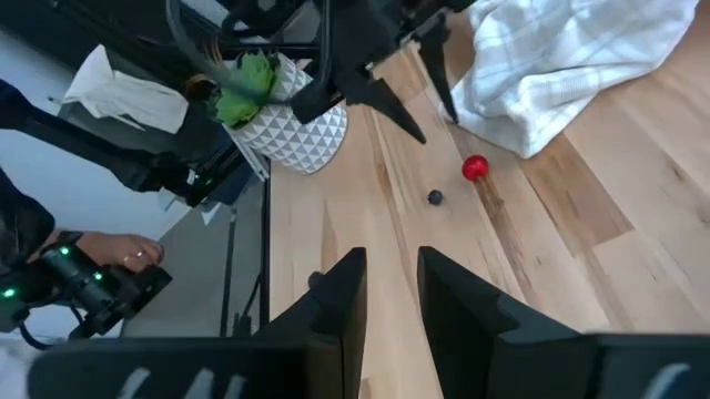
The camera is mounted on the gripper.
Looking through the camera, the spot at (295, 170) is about 55.0 centimetres away.
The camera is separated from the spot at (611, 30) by 27.3 centimetres.
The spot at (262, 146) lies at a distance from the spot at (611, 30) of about 40.1 centimetres.
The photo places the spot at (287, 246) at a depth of 51.9 centimetres.
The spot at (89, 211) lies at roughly 279.3 centimetres from the camera.
